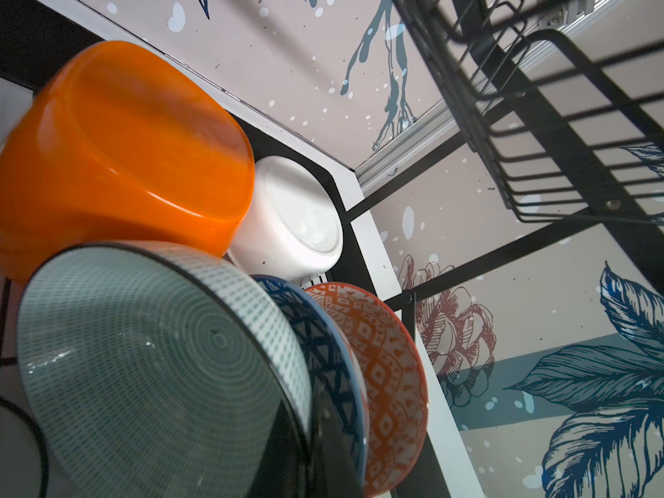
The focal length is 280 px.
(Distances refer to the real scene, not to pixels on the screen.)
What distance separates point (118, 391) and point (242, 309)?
0.299ft

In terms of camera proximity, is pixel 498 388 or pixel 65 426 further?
pixel 498 388

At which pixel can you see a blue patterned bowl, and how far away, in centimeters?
(323, 345), 11.7 centimeters

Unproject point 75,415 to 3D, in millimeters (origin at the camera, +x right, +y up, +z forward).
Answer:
(-103, -63, 104)

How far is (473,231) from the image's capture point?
0.538 m

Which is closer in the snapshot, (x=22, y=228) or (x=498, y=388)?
(x=22, y=228)

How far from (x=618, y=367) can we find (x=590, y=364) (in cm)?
2.7

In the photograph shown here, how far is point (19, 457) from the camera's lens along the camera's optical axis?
0.352 ft

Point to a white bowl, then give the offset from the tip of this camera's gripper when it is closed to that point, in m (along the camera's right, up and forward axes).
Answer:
[297,216], offset (-0.018, 0.073, 0.123)

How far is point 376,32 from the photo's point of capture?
1.357ft

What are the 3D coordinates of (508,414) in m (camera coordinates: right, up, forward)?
(0.279, -0.248, 0.483)

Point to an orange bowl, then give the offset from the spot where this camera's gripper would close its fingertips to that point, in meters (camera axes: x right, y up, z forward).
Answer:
(115, 150), offset (-0.066, 0.081, -0.003)

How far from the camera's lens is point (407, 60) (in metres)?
0.472

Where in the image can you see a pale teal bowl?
[150, 366]

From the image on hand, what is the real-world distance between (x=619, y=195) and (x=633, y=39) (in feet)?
1.423

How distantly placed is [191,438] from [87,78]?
0.142m

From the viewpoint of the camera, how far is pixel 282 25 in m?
0.359

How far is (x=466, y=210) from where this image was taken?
0.548m

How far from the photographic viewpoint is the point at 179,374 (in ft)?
0.407

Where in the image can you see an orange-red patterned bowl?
(383, 366)

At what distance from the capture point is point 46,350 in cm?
9.5

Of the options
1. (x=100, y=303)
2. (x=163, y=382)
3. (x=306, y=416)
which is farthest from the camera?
(x=163, y=382)
